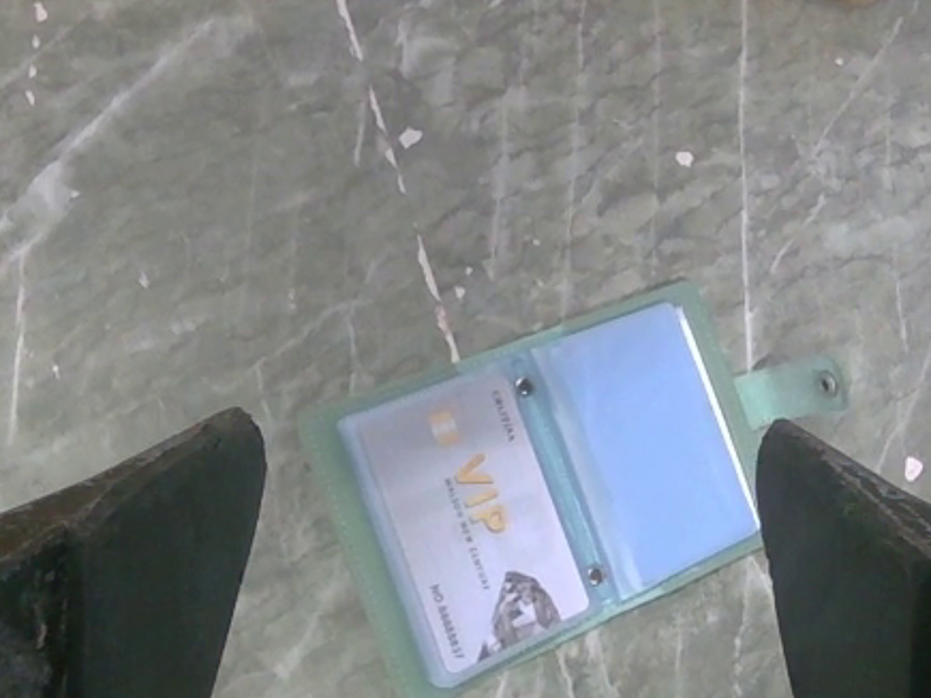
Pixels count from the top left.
Horizontal side of the white VIP credit card at column 482, row 557 where the fingertips appear: right
As the camera sees it, getting the white VIP credit card at column 482, row 557 to the card holder at column 538, row 472 takes a move of 0.7 inches right, 1.0 inches up and 0.5 inches forward.
